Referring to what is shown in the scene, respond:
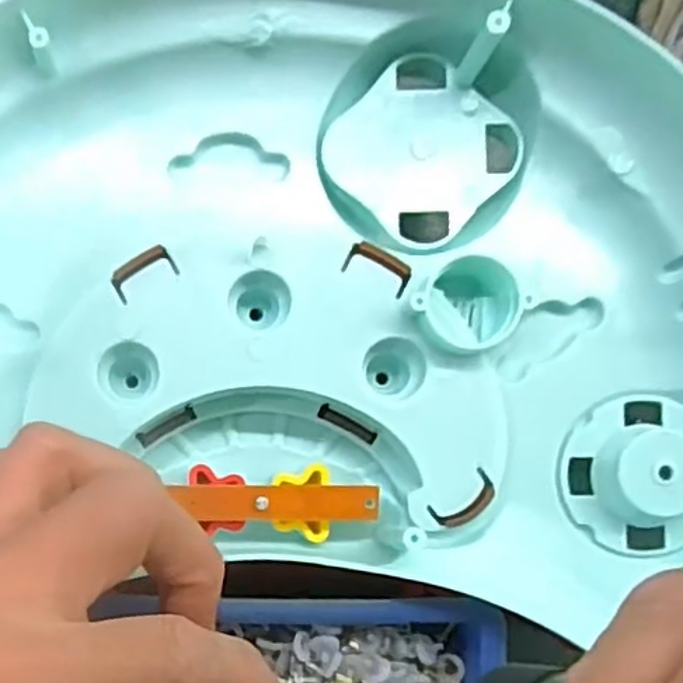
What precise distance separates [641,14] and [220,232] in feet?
0.591

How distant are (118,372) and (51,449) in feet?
0.328

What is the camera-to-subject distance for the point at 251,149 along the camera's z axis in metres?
0.298

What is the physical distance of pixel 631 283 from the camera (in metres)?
0.307

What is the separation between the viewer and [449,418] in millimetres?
284

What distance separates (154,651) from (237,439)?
0.130 m

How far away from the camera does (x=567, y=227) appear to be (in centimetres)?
30.8

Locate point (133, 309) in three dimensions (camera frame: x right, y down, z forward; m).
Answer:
(-0.070, -0.011, 0.272)

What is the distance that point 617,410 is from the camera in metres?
0.298

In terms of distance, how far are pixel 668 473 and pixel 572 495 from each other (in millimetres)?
28

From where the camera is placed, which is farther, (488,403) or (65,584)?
(488,403)

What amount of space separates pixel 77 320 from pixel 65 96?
0.244 ft

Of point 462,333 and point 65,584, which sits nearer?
point 65,584

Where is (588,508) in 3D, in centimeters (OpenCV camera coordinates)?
(8.0, 5.8, 29.0)

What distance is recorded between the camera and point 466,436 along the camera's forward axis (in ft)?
0.930

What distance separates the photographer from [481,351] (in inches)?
11.46

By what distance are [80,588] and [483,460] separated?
0.154 m

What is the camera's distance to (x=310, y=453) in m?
0.291

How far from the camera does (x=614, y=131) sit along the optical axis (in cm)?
30.3

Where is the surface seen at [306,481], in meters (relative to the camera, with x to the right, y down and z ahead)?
(-0.013, 0.050, 0.284)
